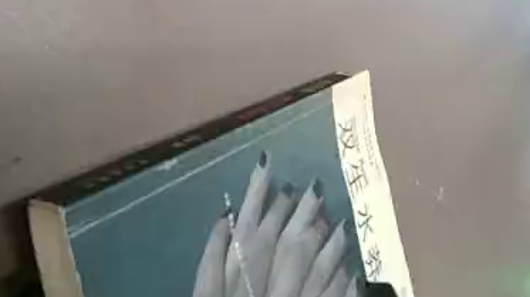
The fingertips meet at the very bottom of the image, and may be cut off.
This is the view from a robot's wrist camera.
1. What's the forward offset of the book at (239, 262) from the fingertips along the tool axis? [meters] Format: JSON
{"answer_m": 0.032}
